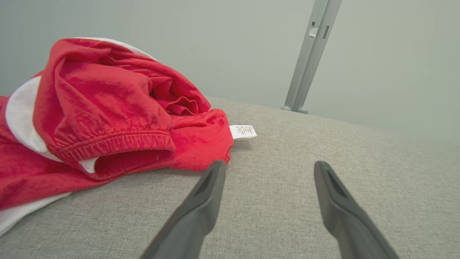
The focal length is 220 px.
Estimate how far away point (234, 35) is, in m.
0.620
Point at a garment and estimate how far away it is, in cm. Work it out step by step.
Position in the image: (95, 117)
Edges: (54, 44), (99, 185)
Apparent size = √((99 − 54)² + (185 − 44)²) = 148 px
Real size ≈ 12.1 cm
Depth = focal length × real size / apparent size = 220 × 12.1 / 148 = 18.0 cm
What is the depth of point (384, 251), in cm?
6.2
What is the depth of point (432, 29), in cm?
63.2
